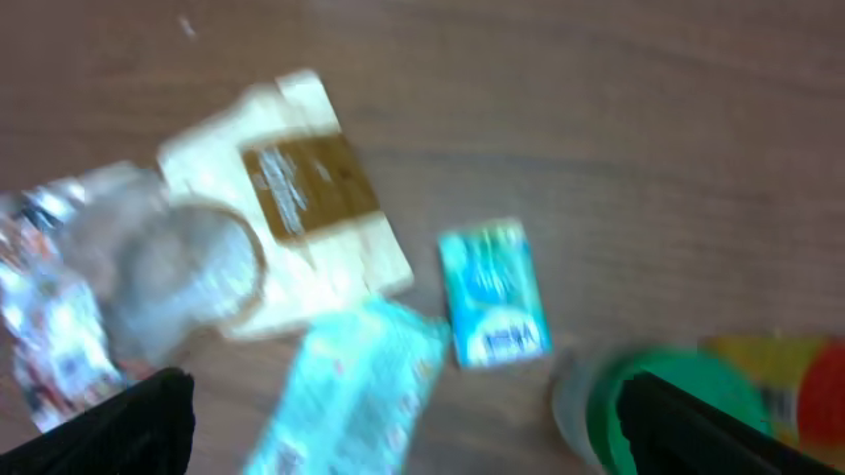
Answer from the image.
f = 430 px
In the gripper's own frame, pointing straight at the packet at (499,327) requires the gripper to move down.
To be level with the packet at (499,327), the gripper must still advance 5 inches.
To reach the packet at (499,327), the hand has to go right.
